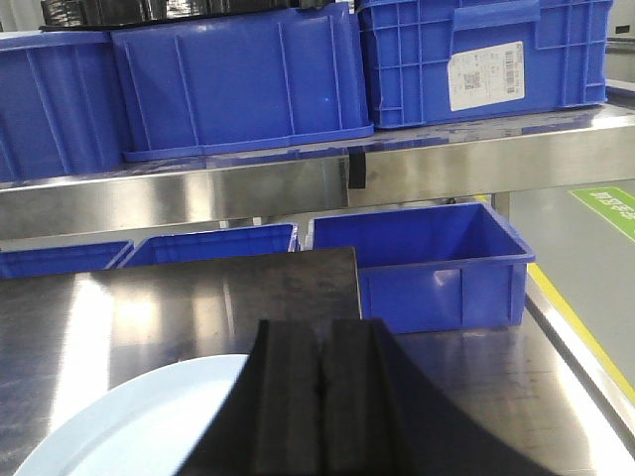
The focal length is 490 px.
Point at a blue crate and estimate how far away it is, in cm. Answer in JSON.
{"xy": [442, 268], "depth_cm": 107.9}
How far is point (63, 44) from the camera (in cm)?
53.8
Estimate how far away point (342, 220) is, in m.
1.268
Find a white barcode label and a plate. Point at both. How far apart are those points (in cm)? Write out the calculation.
White barcode label: pixel (486, 76), depth ≈ 65.7 cm
Plate: pixel (142, 428), depth ≈ 30.8 cm
Gap in the image plane ≈ 46.2 cm
Depth gap = 65.7 - 30.8 = 34.9 cm
Straight-line distance = sqrt(gap in the image plane^2 + depth gap^2) = sqrt(46.2^2 + 34.9^2) = 57.9 cm
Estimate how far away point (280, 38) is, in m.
0.635
